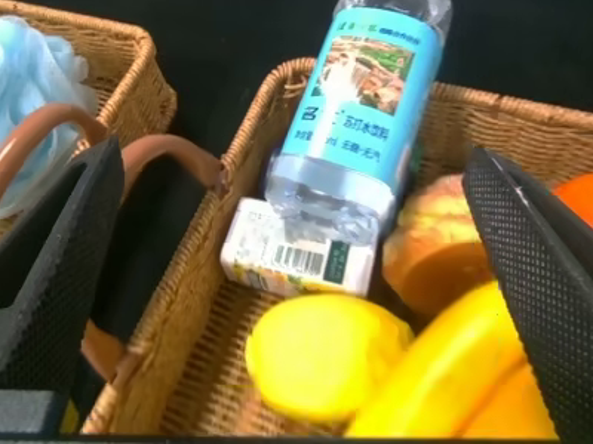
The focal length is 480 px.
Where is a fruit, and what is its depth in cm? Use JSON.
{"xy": [328, 341], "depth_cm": 21.7}
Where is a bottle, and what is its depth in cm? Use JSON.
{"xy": [341, 162], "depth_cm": 22.6}
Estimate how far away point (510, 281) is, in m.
0.103
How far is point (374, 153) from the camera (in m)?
0.227
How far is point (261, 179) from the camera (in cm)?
29.0
